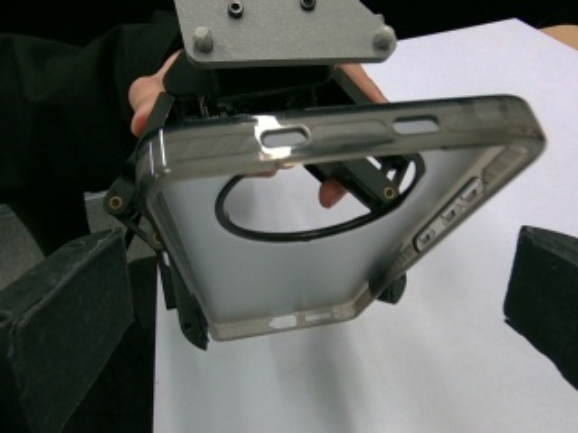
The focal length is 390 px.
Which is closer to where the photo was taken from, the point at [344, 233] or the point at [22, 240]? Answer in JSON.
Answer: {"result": "point at [344, 233]"}
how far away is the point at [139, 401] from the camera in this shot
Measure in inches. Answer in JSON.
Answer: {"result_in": 11.1}
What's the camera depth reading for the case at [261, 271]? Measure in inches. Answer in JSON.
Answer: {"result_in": 5.7}
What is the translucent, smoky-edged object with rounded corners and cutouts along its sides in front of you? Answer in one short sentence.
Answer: It is a clear protective phone case.
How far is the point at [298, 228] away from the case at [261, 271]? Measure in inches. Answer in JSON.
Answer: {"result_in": 6.6}
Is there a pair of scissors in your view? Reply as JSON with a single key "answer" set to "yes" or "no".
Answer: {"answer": "no"}
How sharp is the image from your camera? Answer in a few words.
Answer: Somewhat soft and grainy.
